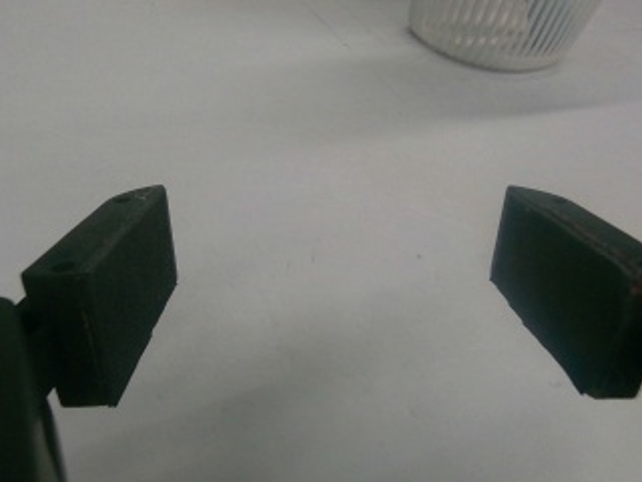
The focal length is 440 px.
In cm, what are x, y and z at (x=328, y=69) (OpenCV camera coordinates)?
(0.4, -10.3, 26.0)

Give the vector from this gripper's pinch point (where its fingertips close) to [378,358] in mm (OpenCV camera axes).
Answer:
(15, 41, 28)

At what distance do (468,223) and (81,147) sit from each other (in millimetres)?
163

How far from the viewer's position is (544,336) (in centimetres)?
9.0

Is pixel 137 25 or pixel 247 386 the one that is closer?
pixel 247 386

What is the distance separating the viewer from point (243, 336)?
0.132 m

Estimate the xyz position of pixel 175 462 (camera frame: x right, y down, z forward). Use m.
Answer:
(-0.036, 0.054, 0.105)

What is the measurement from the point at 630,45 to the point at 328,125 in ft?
1.139

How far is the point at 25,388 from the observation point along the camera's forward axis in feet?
0.175

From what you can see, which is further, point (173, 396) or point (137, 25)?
point (137, 25)

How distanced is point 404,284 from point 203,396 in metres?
0.079

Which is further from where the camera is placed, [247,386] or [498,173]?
[498,173]

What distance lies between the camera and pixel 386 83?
0.260 m

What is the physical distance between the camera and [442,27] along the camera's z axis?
290 millimetres

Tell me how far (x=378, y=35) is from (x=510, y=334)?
9.35 inches

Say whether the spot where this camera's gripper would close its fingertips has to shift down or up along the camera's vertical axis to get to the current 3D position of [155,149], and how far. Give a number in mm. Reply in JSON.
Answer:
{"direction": "up", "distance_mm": 34}

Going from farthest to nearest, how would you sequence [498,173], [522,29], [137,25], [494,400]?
[522,29] → [137,25] → [498,173] → [494,400]

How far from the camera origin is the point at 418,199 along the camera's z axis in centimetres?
19.3

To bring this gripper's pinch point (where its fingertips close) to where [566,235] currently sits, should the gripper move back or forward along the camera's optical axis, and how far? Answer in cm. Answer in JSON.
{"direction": "back", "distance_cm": 2.4}

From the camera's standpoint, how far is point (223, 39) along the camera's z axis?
0.262 meters

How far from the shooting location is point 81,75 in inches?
8.16

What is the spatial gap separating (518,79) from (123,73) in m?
0.250

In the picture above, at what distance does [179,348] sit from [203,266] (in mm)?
31

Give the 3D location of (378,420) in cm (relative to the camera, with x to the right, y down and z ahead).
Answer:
(1.6, 5.0, 12.2)

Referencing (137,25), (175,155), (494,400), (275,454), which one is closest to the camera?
(275,454)

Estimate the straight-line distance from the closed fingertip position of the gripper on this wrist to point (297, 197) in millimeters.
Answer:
73

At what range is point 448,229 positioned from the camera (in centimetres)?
18.3
